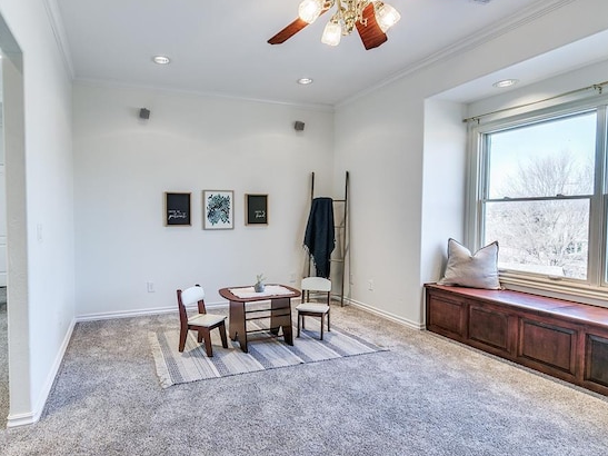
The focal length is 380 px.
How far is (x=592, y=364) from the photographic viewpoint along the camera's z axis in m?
2.96

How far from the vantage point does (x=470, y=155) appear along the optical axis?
14.9 feet

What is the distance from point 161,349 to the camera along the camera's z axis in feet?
11.9

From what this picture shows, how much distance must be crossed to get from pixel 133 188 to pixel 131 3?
240 cm

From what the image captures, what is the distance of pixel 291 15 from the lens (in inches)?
124

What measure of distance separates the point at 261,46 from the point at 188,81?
1426 mm

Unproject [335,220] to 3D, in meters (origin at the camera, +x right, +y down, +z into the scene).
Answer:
(0.47, -0.11, 5.87)

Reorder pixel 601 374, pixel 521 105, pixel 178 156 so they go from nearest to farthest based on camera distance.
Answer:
pixel 601 374
pixel 521 105
pixel 178 156

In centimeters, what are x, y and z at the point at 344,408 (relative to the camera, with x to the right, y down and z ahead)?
(27, 122, 263)

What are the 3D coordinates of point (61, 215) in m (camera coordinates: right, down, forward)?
(-2.40, -0.13, 3.68)

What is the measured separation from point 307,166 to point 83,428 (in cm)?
437

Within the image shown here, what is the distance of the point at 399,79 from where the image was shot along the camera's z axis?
4.60 m

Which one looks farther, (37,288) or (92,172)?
(92,172)

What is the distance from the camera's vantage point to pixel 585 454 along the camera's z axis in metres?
2.22

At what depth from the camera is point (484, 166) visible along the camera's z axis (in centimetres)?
448

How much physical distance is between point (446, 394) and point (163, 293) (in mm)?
3597

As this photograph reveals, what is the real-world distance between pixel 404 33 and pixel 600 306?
293cm

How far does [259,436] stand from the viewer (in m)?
2.27

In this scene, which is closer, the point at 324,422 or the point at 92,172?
the point at 324,422

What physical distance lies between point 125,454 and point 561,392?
302 cm

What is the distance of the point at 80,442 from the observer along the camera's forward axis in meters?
2.16

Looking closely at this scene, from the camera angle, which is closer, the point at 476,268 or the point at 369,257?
the point at 476,268

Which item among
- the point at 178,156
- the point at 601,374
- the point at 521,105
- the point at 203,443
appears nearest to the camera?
the point at 203,443
